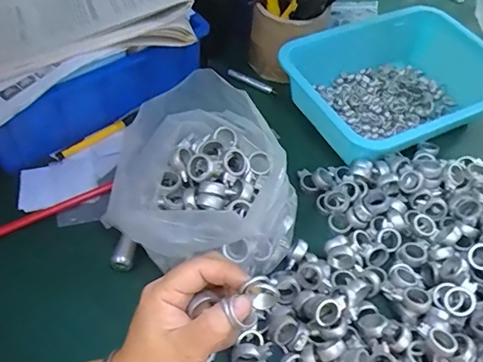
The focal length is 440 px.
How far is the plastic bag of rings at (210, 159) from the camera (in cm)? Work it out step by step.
Endpoints: (198, 69), (198, 254)
Real span: about 18.2 cm
Apparent span = 254 - 69 = 185 px
Distance from the camera = focal length * real span / apparent span = 440 * 18.2 / 185 = 43.3 cm
